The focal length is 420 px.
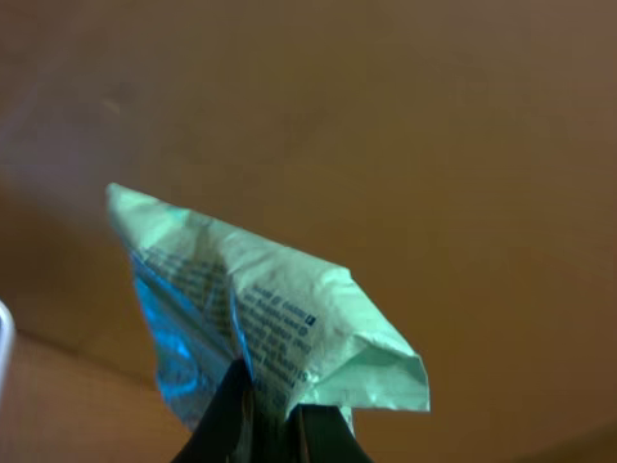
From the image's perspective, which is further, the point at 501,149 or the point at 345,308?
the point at 501,149

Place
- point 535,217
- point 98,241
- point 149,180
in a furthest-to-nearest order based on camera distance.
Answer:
point 535,217 → point 98,241 → point 149,180

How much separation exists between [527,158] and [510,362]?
0.896 ft

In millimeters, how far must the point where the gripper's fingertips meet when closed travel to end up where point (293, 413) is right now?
20

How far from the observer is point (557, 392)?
0.55 meters

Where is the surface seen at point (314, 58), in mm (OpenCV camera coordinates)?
(3, -103, 248)

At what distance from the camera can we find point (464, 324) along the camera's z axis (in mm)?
431

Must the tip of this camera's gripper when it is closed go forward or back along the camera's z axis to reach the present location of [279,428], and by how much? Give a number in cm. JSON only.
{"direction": "back", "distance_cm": 2.0}

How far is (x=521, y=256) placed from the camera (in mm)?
383

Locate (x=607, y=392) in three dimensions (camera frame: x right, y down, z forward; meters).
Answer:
(0.390, 0.212, 0.570)

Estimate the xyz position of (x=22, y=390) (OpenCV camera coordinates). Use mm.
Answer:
(-216, 120, 298)

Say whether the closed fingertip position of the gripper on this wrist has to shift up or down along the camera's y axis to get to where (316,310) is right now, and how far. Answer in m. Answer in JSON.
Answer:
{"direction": "up", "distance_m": 0.019}

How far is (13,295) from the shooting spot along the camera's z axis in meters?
0.32

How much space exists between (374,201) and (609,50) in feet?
0.58

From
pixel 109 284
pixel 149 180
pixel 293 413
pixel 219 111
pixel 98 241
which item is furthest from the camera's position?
pixel 109 284

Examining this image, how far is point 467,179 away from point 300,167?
5.06 inches

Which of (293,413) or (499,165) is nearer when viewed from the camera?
(293,413)

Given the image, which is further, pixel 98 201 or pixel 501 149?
pixel 501 149

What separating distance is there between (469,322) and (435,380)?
0.10 m

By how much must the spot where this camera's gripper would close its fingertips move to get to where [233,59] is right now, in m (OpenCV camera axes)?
(-0.038, -0.135, 0.146)

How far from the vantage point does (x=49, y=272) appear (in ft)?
1.01

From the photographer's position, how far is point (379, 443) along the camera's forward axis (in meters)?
0.56

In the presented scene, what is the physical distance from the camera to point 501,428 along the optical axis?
23.31 inches

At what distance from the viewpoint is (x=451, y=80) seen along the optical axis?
0.892 feet

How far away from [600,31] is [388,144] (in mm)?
145

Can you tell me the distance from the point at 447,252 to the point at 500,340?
16.0cm

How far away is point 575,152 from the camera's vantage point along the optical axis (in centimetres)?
32.2
